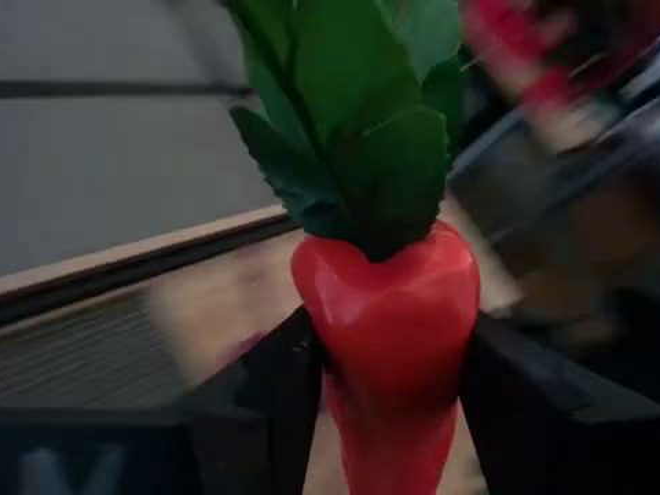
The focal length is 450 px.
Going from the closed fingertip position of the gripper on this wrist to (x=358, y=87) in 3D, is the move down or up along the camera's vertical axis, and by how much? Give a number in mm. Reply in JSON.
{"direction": "up", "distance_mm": 45}

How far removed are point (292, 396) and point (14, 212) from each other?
1.469 m

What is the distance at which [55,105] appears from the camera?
152.3cm

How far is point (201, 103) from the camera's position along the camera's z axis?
193.7 centimetres

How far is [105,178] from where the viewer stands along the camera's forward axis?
4.850 ft

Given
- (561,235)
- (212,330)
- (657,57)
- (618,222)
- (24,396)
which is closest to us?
(24,396)

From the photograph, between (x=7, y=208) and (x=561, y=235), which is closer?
(x=7, y=208)

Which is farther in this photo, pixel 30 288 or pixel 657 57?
pixel 657 57

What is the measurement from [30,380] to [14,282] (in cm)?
8.0

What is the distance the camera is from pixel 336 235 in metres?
0.087

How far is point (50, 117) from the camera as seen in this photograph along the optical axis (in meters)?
1.483

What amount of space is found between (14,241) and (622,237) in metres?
2.461

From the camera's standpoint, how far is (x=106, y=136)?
1567mm

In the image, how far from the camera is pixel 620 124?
6.701 feet

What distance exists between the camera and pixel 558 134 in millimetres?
1944

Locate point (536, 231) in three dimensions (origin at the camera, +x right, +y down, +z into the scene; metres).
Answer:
(1.163, -0.089, 2.444)

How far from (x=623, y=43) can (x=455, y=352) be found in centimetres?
253.8

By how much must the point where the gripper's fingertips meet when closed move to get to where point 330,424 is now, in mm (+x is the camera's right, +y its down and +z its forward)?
(-14, 163, 350)

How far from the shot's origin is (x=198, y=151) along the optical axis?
1.774m

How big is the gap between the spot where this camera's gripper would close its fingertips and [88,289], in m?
0.357

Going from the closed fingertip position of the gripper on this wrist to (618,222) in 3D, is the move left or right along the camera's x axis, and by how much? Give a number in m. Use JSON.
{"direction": "right", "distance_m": 1.422}

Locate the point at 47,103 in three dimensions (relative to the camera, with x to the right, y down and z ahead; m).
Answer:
(-0.934, -0.476, 1.510)

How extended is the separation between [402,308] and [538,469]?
33mm

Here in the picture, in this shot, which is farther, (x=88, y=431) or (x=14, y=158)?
(x=14, y=158)

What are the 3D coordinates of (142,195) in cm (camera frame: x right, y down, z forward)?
(-62.7, -17.2, 151.8)

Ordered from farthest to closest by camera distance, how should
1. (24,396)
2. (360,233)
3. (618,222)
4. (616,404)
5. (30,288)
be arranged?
(618,222) → (30,288) → (24,396) → (360,233) → (616,404)

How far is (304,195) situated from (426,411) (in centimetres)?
5.2
